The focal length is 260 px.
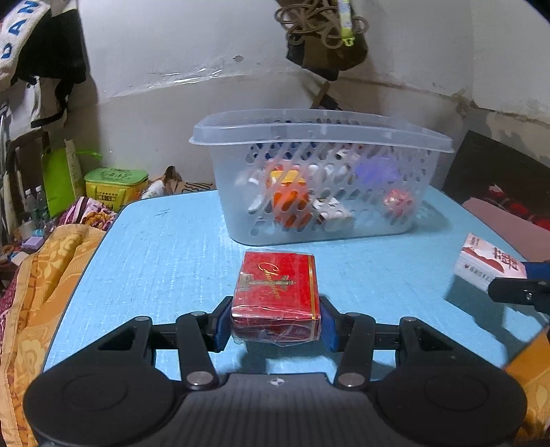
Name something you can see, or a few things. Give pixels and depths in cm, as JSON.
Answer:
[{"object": "box", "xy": [277, 296], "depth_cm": 13.6}]

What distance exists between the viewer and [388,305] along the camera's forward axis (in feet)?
0.66

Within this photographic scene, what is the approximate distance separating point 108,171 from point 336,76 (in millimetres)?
987

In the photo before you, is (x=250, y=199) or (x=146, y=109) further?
(x=146, y=109)

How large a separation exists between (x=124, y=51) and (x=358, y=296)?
45.65 inches

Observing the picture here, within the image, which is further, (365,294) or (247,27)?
(247,27)

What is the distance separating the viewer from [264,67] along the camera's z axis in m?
0.82

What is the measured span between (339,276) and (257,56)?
3.079 ft

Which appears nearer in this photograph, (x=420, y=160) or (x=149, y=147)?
(x=420, y=160)

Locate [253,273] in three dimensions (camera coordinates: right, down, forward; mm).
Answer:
(-12, 17, 151)

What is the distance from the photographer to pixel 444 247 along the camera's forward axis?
0.27 meters

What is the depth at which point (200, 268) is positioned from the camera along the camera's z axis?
242 millimetres

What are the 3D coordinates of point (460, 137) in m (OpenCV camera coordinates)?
(0.993, -0.568, 1.008)

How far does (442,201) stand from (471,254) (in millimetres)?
289

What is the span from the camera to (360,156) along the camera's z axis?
0.21 metres

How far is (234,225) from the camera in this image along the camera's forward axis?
0.26m

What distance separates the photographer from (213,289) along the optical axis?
218 millimetres

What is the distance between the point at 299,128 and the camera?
18.9 cm
